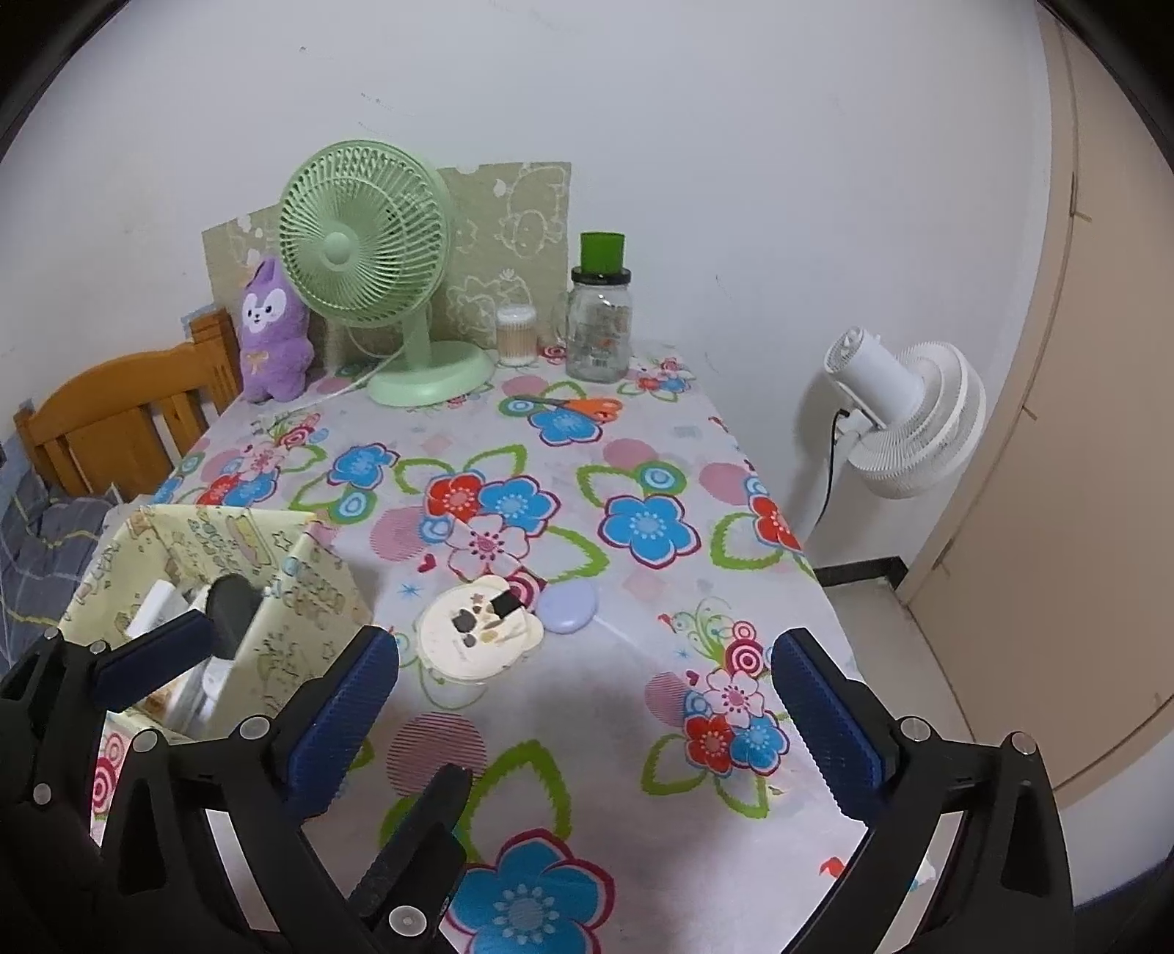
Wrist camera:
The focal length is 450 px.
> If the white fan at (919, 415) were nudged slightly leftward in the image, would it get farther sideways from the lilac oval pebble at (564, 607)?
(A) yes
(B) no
B
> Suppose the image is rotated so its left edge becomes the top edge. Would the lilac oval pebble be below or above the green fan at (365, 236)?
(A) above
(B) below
B
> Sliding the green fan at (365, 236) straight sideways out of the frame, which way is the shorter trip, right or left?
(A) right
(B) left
B
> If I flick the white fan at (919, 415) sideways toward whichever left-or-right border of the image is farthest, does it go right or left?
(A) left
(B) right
A
